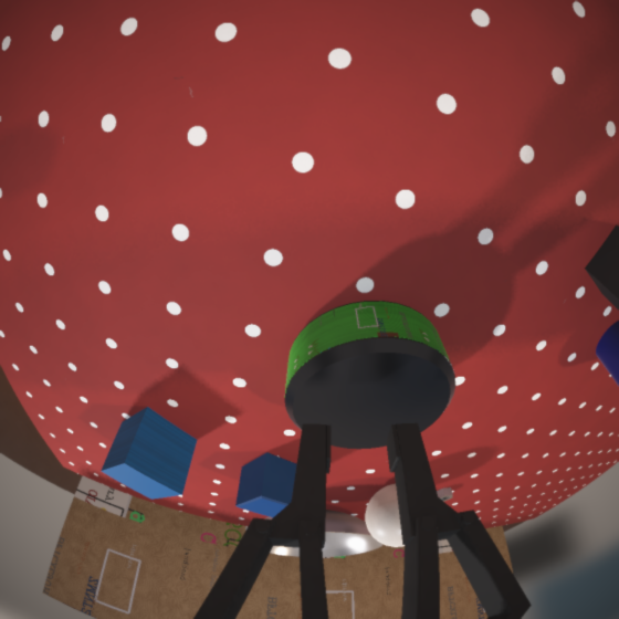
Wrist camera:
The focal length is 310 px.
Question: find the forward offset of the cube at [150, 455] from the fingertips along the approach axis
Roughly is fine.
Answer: The cube at [150, 455] is 2 centimetres ahead.

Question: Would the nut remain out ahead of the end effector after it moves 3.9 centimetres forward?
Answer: Yep.

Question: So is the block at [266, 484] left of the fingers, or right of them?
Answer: From what I can see, left.

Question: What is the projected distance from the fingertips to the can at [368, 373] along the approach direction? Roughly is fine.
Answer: Roughly 2 centimetres.

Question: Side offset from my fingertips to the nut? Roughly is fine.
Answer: It's 13 centimetres to the right.

